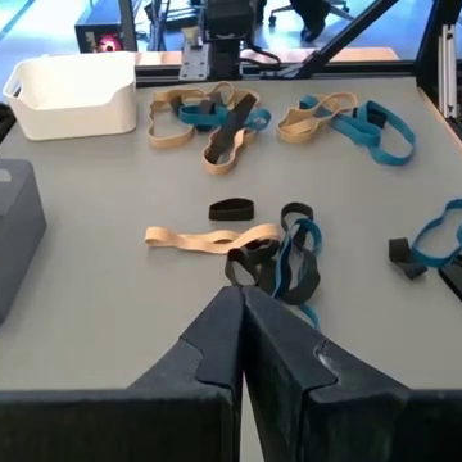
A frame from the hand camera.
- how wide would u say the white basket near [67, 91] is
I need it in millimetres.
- The white basket near [67, 91]: about 184 mm.
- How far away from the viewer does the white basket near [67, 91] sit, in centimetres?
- 73.9 cm, roughly.
